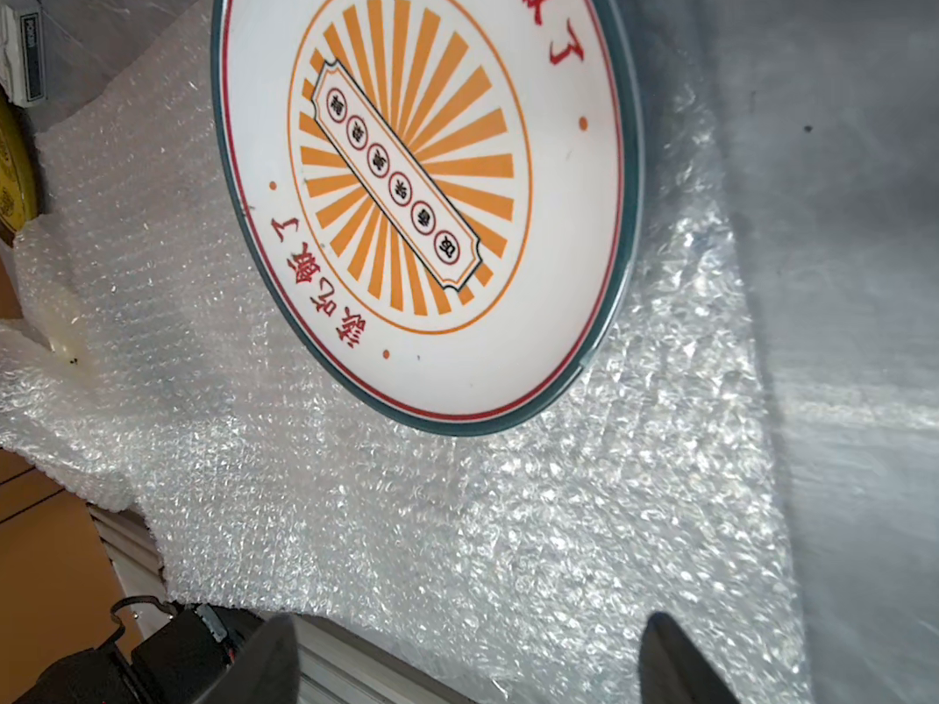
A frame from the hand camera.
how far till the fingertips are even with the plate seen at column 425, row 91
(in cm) About 13.9 centimeters.
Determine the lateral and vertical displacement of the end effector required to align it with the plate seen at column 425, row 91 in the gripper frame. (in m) Left 0.016 meters; up 0.062 meters.
